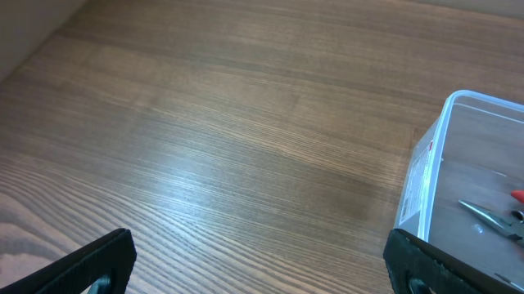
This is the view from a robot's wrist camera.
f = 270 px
the container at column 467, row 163 left-right offset relative to the gripper (centimetres; positive means right) ... 25.9
jaw tips to the container forward along the gripper's axis (centimetres) ... 22.0
